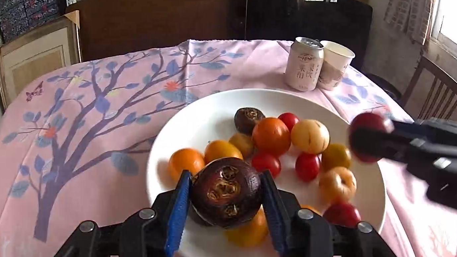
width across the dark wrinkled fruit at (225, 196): 39 millimetres
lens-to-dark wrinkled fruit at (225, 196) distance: 100 millimetres
